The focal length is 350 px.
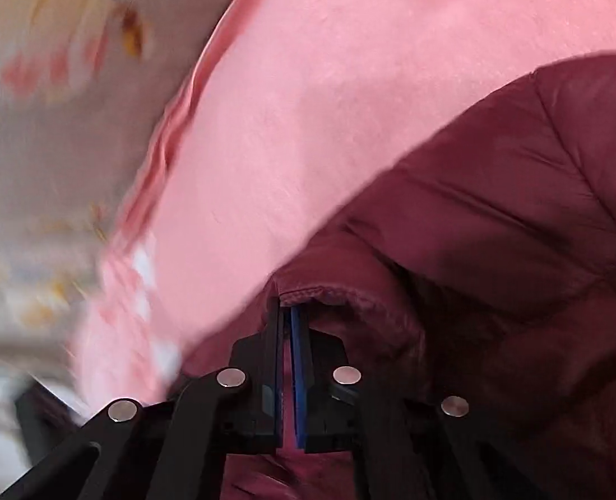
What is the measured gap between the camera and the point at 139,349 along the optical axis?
41.7cm

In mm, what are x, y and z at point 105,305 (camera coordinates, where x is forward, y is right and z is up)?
(485, -321, -95)

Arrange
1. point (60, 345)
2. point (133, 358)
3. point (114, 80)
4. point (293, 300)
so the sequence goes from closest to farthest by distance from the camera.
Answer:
point (293, 300), point (114, 80), point (133, 358), point (60, 345)

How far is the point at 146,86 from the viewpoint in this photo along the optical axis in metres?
0.278

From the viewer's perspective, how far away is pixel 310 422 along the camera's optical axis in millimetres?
71

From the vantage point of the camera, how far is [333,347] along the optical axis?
9.4cm

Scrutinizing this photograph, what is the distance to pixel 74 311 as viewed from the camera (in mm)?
551

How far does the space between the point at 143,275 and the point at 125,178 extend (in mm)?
121

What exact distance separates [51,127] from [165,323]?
0.748 feet

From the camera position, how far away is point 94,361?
480 mm

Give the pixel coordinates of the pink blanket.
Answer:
[394,42]

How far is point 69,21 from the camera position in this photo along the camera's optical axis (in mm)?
175

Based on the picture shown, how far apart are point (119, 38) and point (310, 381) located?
0.292 m

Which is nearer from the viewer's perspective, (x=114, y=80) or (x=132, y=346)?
(x=114, y=80)

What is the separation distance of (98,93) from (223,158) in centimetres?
15.8

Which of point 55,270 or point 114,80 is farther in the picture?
point 55,270

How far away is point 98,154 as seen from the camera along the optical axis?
0.314 metres

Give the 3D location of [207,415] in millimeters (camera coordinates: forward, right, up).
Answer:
(65, -21, -35)
